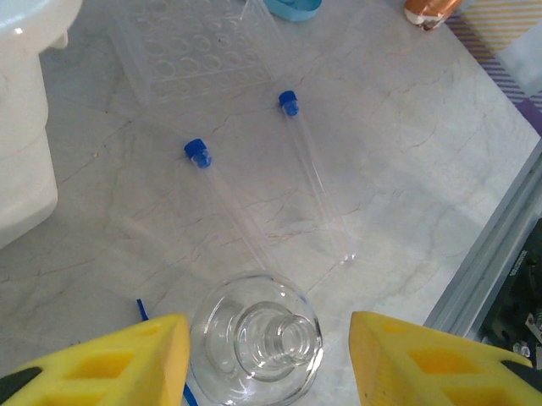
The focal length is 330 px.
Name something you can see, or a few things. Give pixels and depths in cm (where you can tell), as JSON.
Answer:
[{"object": "desk", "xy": [406, 169], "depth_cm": 34.6}, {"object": "clear rack", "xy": [196, 51]}, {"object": "tweezers", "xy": [141, 310], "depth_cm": 20.8}, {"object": "white bin", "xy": [25, 152], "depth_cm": 12.6}, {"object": "flask", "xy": [258, 342], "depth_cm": 21.7}]

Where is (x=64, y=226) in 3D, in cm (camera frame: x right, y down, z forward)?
(-12.8, 1.4, 20.9)

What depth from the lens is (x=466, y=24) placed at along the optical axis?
0.54 meters

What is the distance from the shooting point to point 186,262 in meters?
0.23

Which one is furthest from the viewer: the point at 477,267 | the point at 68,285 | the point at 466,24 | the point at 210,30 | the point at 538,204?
the point at 466,24

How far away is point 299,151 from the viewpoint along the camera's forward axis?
30.1cm

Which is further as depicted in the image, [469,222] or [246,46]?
[469,222]

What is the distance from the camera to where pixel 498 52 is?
531 mm

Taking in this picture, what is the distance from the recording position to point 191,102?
0.906 ft

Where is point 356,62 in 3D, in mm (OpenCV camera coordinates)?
(103, -162, 376)

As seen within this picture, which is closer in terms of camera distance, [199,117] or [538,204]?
[199,117]

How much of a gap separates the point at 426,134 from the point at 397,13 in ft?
0.62

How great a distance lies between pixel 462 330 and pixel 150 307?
276 millimetres

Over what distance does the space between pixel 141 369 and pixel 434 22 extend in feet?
1.73

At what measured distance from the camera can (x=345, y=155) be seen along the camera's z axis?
0.32 metres

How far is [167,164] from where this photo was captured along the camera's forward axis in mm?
249

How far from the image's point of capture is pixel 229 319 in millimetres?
223

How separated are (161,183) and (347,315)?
0.578 ft
